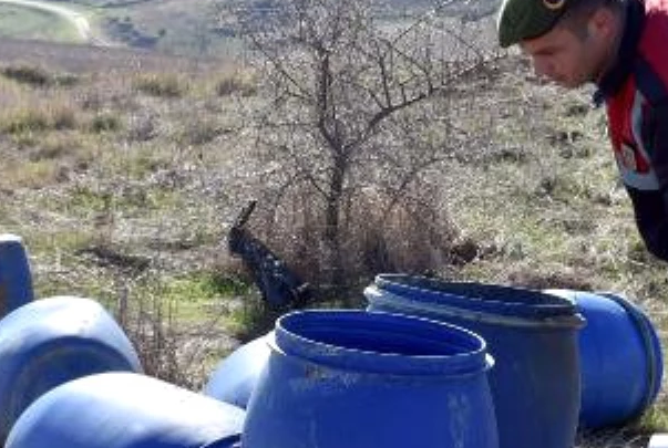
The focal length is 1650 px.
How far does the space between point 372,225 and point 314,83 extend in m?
0.96

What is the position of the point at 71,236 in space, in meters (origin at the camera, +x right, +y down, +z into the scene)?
(-1.69, 0.08, 10.65)

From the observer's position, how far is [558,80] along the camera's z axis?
4.11 m

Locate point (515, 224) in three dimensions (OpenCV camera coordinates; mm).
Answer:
(1192, 0, 10819)

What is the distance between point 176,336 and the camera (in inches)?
296

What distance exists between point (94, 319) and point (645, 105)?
2.36 metres

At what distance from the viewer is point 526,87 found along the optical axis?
13.3 meters

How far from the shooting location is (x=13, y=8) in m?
63.0

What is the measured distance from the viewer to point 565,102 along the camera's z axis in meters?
15.5

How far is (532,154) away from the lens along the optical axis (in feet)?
43.0

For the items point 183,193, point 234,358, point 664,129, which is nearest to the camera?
point 664,129

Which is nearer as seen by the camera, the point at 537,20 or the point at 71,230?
the point at 537,20

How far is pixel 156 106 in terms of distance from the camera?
19404 mm

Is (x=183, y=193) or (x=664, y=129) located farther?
(x=183, y=193)

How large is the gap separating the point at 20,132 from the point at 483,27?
7406 mm

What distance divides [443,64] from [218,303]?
1.95 m

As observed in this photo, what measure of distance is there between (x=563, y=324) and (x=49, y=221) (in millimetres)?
7801

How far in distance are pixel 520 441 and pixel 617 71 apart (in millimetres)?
932

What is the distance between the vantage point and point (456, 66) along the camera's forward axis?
31.6ft

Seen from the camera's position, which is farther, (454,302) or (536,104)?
(536,104)

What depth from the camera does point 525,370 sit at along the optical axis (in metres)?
3.98

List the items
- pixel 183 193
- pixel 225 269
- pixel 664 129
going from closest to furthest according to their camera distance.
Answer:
pixel 664 129 → pixel 225 269 → pixel 183 193

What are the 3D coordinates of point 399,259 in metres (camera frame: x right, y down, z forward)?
(0.37, 0.20, 9.43)
